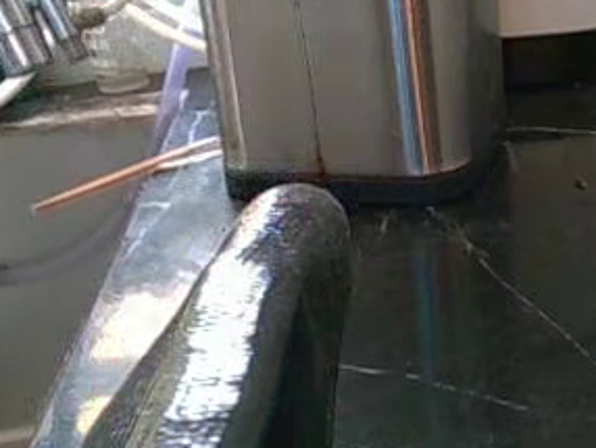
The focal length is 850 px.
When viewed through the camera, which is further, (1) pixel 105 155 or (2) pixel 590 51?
(1) pixel 105 155

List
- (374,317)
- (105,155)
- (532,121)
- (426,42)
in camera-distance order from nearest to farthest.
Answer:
(374,317) → (426,42) → (532,121) → (105,155)

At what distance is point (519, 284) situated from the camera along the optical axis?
10.10 inches

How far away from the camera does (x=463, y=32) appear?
315mm

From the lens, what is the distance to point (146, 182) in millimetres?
392

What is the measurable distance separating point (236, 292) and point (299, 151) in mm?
263

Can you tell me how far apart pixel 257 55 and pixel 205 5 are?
0.105ft

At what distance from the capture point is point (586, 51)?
0.45 m

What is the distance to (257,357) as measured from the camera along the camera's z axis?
0.217ft

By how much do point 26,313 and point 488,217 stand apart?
0.38m

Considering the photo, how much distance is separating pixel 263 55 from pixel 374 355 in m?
0.14

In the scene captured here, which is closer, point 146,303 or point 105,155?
point 146,303

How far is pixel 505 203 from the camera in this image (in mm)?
316

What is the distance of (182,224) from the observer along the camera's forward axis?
33.9cm

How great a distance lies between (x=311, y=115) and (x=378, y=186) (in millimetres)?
38

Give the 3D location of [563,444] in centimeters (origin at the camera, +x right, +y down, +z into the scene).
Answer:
(6.1, 5.1, 18.7)

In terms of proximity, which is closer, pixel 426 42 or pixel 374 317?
pixel 374 317

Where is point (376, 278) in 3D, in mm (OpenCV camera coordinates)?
(26, 18, 276)

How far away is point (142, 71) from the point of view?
0.56 meters

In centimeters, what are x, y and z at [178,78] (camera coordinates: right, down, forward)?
(-7.5, -9.3, 53.5)

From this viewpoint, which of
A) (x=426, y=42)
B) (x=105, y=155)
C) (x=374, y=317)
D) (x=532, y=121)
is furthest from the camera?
(x=105, y=155)

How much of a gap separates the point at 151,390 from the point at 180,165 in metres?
0.34

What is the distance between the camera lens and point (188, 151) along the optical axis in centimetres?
41.7
